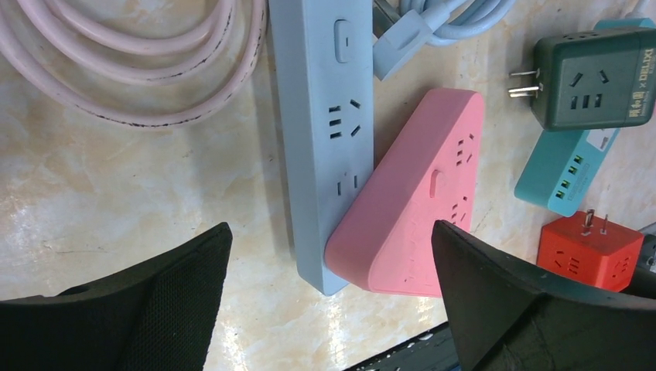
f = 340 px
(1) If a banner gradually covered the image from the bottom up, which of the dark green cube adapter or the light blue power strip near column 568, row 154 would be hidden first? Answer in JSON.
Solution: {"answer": "the light blue power strip"}
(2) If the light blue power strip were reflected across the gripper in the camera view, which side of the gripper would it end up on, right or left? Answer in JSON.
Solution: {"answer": "left"}
